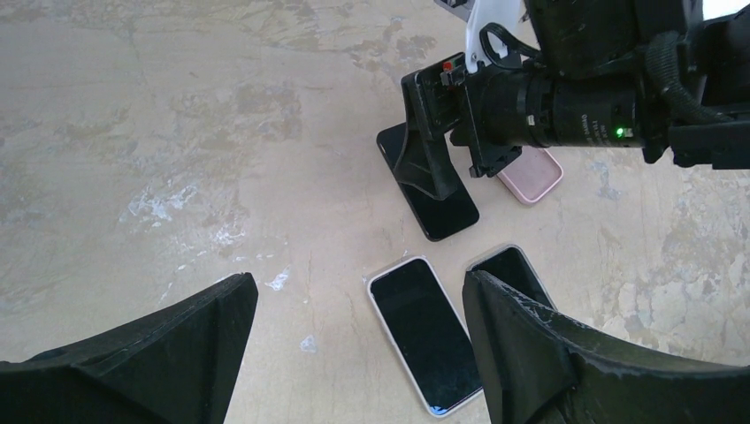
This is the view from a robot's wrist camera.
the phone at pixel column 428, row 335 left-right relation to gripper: right
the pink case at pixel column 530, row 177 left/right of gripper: right
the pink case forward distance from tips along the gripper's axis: 278 millimeters
